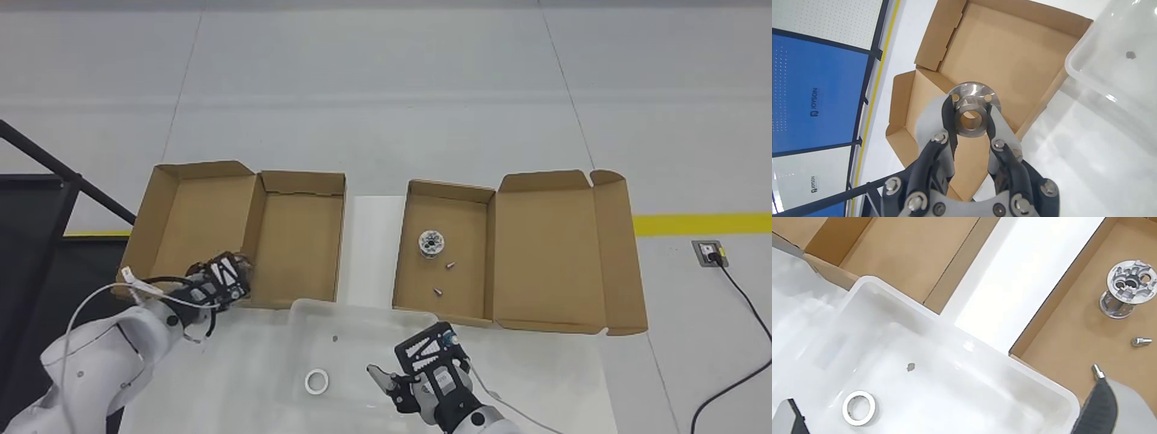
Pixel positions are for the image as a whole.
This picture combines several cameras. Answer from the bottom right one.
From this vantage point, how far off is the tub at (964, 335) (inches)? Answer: 13.1 in
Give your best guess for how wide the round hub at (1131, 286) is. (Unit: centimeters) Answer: 5.4 cm
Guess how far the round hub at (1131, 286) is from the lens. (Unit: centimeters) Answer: 34.1 cm
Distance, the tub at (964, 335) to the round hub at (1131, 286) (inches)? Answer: 8.3 in
